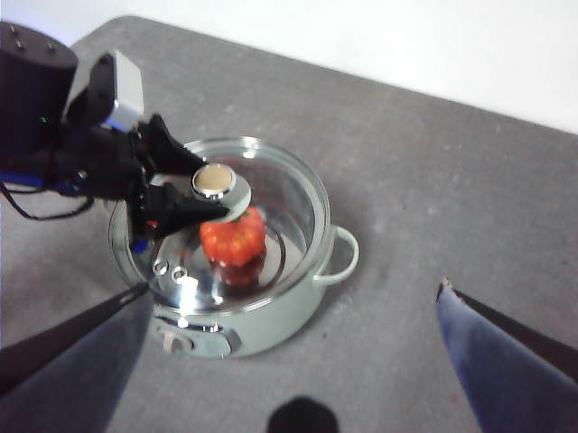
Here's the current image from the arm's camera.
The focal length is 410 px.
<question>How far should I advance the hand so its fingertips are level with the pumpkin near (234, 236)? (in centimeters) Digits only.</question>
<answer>31</answer>
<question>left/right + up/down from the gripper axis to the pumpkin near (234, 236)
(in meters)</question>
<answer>0.07 to the left / 0.12 down</answer>
